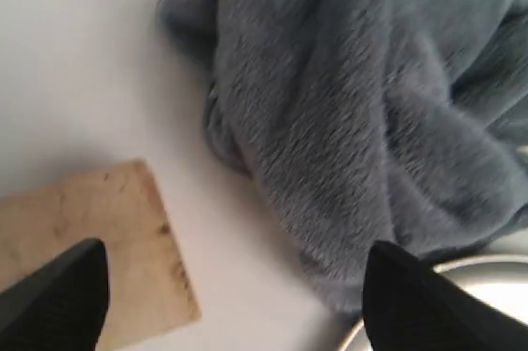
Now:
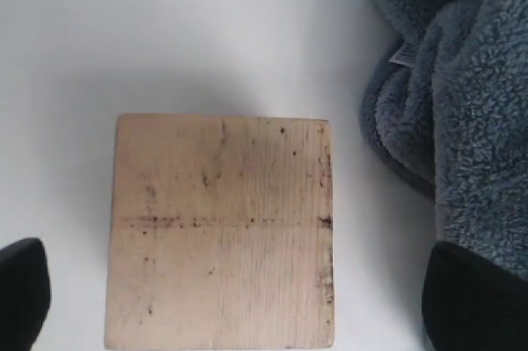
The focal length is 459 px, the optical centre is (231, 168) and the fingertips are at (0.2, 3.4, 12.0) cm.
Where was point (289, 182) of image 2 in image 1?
[123, 212]
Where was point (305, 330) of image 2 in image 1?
[174, 312]
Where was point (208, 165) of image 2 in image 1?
[55, 221]
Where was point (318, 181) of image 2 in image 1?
[147, 203]
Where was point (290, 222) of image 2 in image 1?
[134, 240]
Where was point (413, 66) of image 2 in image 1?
[216, 95]
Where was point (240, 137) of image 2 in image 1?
[74, 192]
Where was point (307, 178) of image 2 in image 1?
[137, 204]
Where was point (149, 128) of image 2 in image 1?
out of view
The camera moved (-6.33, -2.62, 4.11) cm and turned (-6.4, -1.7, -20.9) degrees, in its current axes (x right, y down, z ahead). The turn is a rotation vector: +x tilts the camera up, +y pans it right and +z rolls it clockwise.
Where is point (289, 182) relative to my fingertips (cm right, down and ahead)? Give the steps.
In image 1: (123, 212)
Lens distortion: small
With the camera's turn undone = (123, 212) rotated by (6.4, 1.7, 20.9) degrees = (138, 123)
Parallax in x = 138 - 289 = -151 px
Pixels from centre = 138 - 231 = -93 px
Depth = (focal length * move right - pixels from centre * move ahead) / parallax = (459 * (-6.33) - (-93) * 4.11) / (-151) = (-2905.47 - (-382.23)) / (-151) = -2523.24 / (-151) = 16.7 cm
Right of the camera = (x - centre x) * depth / focal length = (289 - 231) * 16.7 / 459 = 2.1 cm
Down from the camera = (y - centre y) * depth / focal length = (182 - 168) * 16.7 / 459 = 0.5 cm
From the fingertips = (right, down, depth) - fingertips = (2.1, 0.5, 16.7) - (0.2, 3.4, 12.0) = (1.9, -2.9, 4.7) cm
Between the fingers? no
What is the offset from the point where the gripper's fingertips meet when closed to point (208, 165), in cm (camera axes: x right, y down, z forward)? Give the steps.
In image 1: (55, 221)
Lens distortion: small
With the camera's turn undone = (55, 221) rotated by (6.4, 1.7, 20.9) degrees = (72, 107)
Parallax in x = 72 - 208 = -136 px
Pixels from centre = 72 - 231 = -159 px
Depth = (focal length * move right - pixels from centre * move ahead) / parallax = (459 * (-6.33) - (-159) * 4.11) / (-136) = (-2905.47 - (-653.49)) / (-136) = -2251.98 / (-136) = 16.6 cm
Right of the camera = (x - centre x) * depth / focal length = (208 - 231) * 16.6 / 459 = -0.8 cm
Down from the camera = (y - centre y) * depth / focal length = (165 - 168) * 16.6 / 459 = -0.1 cm
From the fingertips = (right, down, depth) - fingertips = (-0.8, -0.1, 16.6) - (0.2, 3.4, 12.0) = (-1.0, -3.5, 4.6) cm
Between the fingers? no
